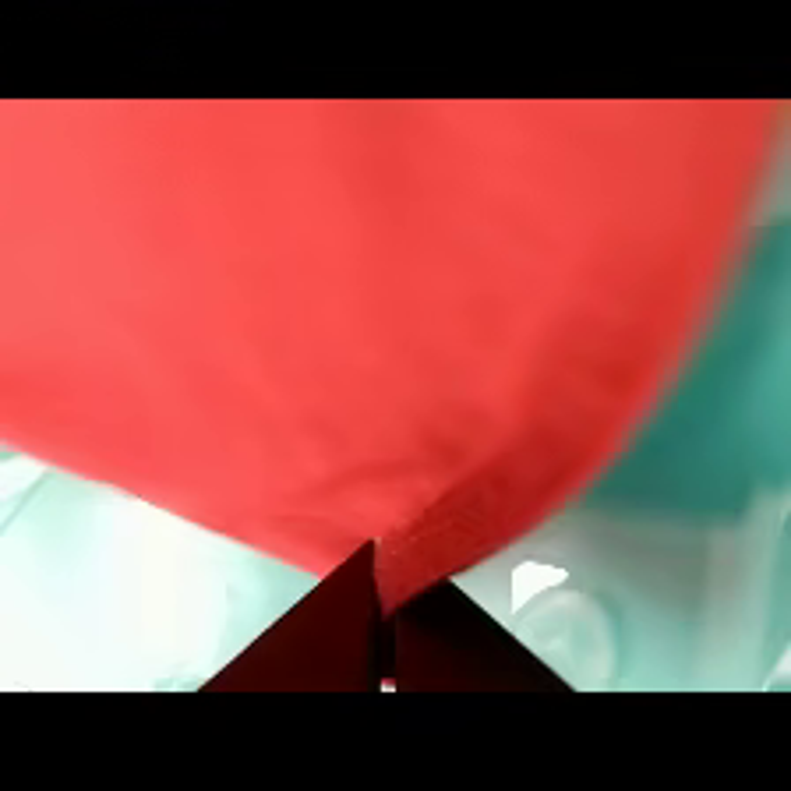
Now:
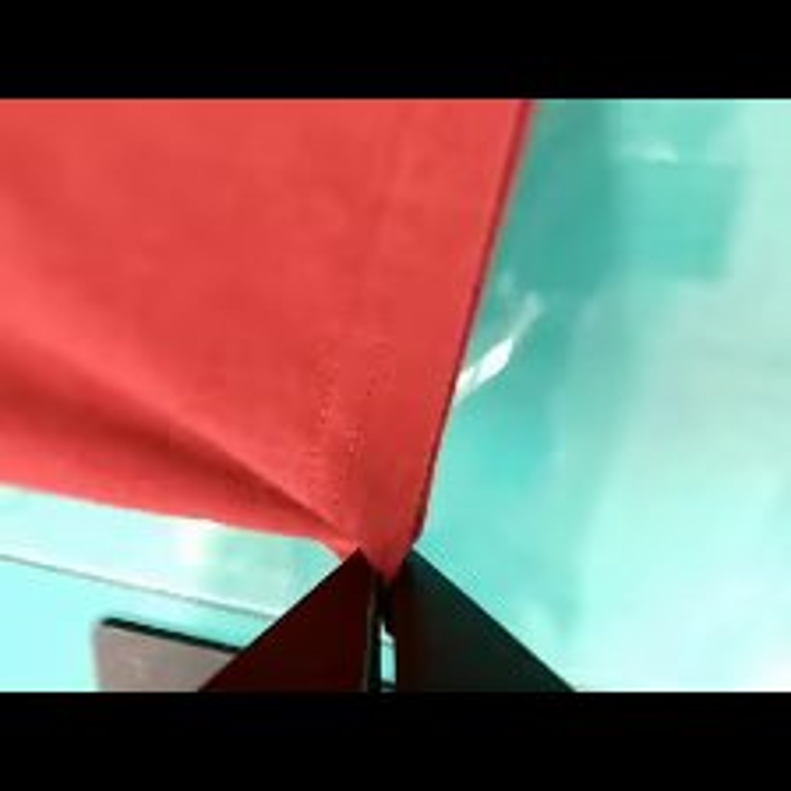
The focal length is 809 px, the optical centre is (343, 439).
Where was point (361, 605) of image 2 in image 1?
on the gripper
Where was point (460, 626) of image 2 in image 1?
on the gripper
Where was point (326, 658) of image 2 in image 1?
on the gripper
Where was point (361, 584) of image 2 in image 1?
on the gripper
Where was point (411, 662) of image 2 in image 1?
on the gripper
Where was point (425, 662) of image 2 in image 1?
on the gripper
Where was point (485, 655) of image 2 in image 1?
on the gripper
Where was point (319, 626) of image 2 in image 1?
on the gripper
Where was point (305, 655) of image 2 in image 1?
on the gripper
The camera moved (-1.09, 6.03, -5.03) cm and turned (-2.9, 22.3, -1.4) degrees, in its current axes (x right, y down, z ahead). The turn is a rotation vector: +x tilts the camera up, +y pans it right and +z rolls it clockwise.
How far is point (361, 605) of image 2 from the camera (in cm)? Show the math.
In image 1: it moves with the camera, so can't triangulate
Depth ≈ 13.1 cm
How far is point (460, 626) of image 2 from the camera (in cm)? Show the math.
In image 1: it moves with the camera, so can't triangulate
Depth ≈ 12.4 cm
